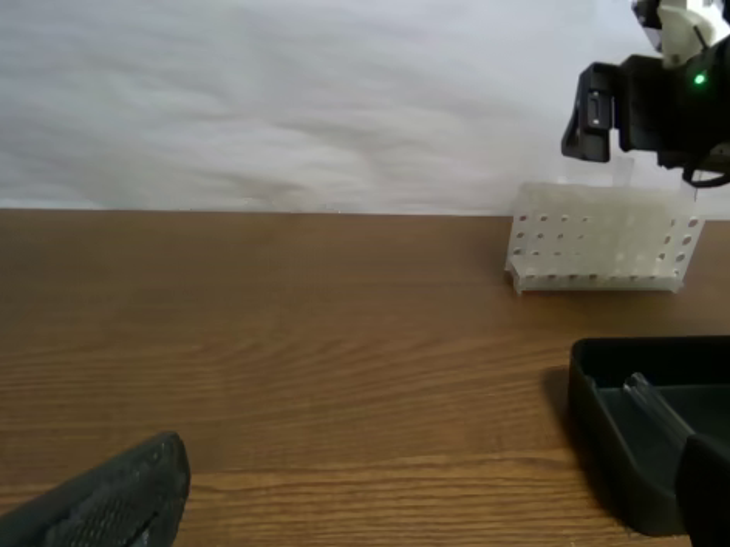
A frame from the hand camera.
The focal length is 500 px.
The white perforated rack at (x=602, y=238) sits 42.4 centimetres from the gripper's fingertips.
